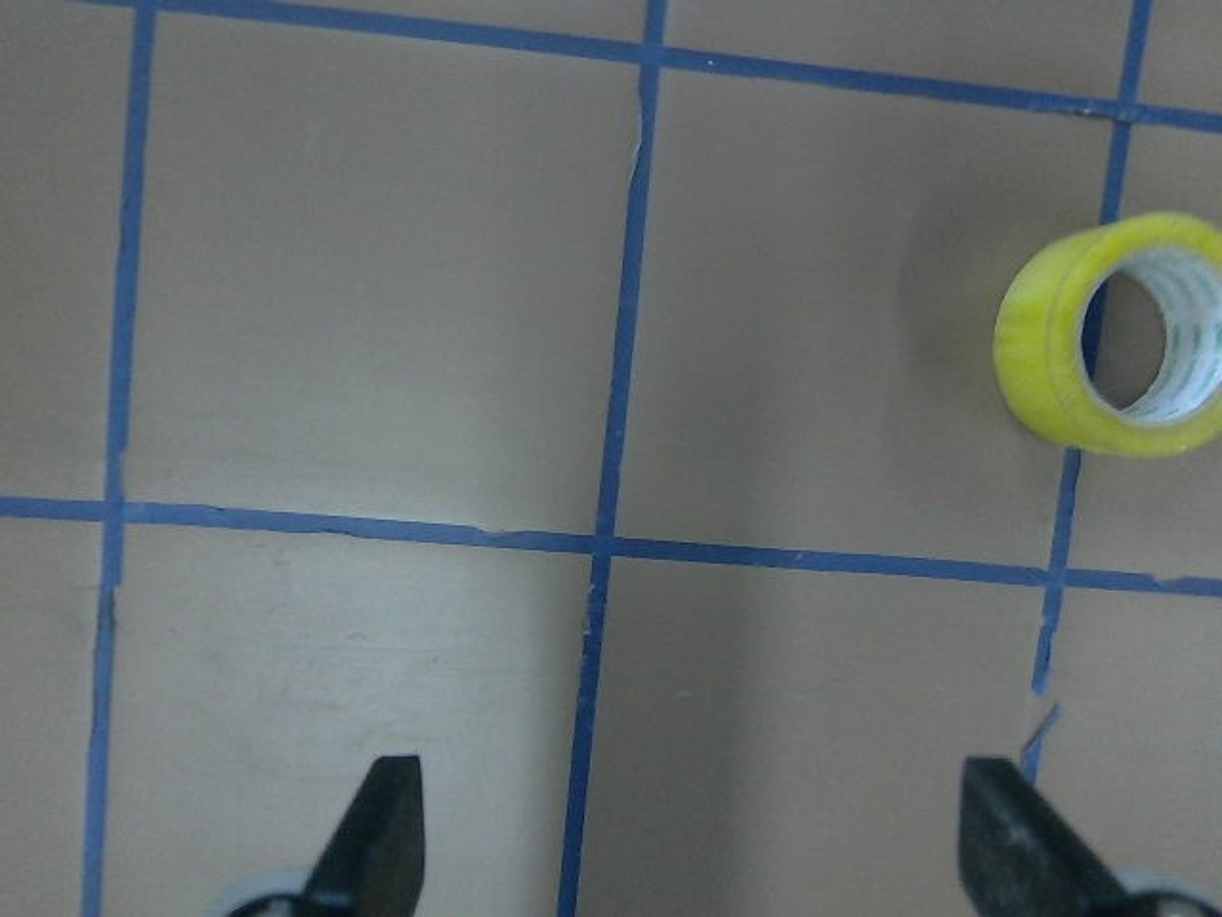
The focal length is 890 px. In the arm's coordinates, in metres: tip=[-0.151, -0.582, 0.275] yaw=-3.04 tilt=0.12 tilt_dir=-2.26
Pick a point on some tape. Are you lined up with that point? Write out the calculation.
Tape: pixel (1169, 253)
Going straight down, the gripper lands at: (597, 560)
Offset right in the picture ~ 0.270 m
Offset up in the picture ~ 0.142 m
Picture right, in the arm's axes = (cos(yaw), sin(yaw)) = (cos(-3.04), sin(-3.04)) = (-0.995, -0.101)
Picture up, in the arm's axes = (-sin(yaw), cos(yaw)) = (0.101, -0.995)
Move = offset right * picture right + offset up * picture up = 0.270 * (-0.995, -0.101) + 0.142 * (0.101, -0.995) = (-0.254, -0.169) m
New position = tip + move = (-0.151, -0.582) + (-0.254, -0.169) = (-0.405, -0.751) m
Distance to move = sqrt((-0.254)**2 + (-0.169)**2) = 0.305 m
Lined up (within 0.02 m)? 0.305 >= 0.02, so no
